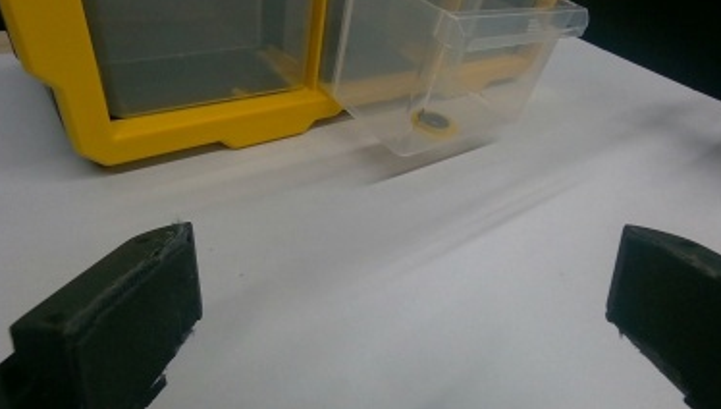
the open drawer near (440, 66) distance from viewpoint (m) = 0.205
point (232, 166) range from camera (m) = 0.242
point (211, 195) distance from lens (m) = 0.222
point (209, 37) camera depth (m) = 0.216
